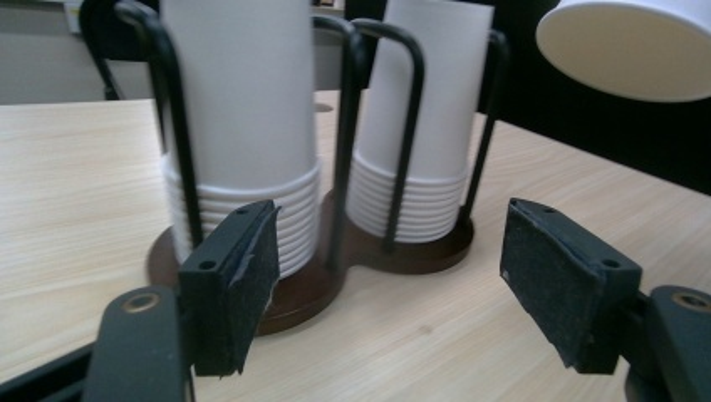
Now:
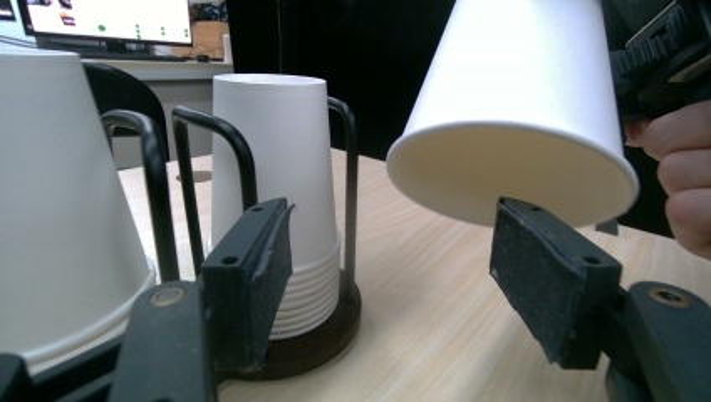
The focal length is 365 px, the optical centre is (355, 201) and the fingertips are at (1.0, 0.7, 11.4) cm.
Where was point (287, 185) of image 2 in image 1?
[441, 100]
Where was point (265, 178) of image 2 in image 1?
[425, 91]
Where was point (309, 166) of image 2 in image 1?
[463, 87]
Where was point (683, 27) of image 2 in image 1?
out of view
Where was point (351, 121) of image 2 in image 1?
[505, 51]
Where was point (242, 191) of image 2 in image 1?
[409, 98]
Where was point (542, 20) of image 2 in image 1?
out of view
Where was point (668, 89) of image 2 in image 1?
out of view
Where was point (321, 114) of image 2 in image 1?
[482, 38]
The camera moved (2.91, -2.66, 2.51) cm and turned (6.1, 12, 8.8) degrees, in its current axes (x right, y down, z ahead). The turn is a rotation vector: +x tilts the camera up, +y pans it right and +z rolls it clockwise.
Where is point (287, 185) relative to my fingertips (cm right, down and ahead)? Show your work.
Same point in image 1: (441, 100)
Lens distortion: small
Corrected for the turn = (441, 100) rotated by (-6.1, -12, -8.8) degrees = (349, 137)
Disparity in x = 349 − 287 = 62 px
Pixels from centre = 349 − 355 = -6 px
Depth = (focal length × move right − pixels from centre × move ahead) / disparity = (365 × 2.91 − (-6) × 2.51) / 62 = (1062.15 − (-15.06)) / 62 = 1077.21 / 62 = 17.4 cm
Right of the camera = (x − centre x) × depth / focal length = (287 − 355) × 17.4 / 365 = -3.2 cm
Down from the camera = (y − centre y) × depth / focal length = (185 − 201) × 17.4 / 365 = -0.8 cm
Offset = (right, down, depth) − fingertips = (-3.2, -0.8, 17.4) − (1.0, 0.7, 11.4) = (-4.2, -1.5, 6.0) cm
If I closed now, would that point be between the fingertips? no
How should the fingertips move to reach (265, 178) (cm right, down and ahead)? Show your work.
Same point in image 1: (425, 91)
Lens distortion: small
Corrected for the turn = (425, 91) rotated by (-6.1, -12, -8.8) degrees = (333, 130)
Disparity in x = 333 − 265 = 68 px
Pixels from centre = 333 − 355 = -22 px
Depth = (focal length × move right − pixels from centre × move ahead) / disparity = (365 × 2.91 − (-22) × 2.51) / 68 = (1062.15 − (-55.22)) / 68 = 1117.37 / 68 = 16.4 cm
Right of the camera = (x − centre x) × depth / focal length = (265 − 355) × 16.4 / 365 = -4.0 cm
Down from the camera = (y − centre y) × depth / focal length = (178 − 201) × 16.4 / 365 = -1.0 cm
Offset = (right, down, depth) − fingertips = (-4.0, -1.0, 16.4) − (1.0, 0.7, 11.4) = (-5.0, -1.7, 5.0) cm
If I closed now, would that point be between the fingertips? no
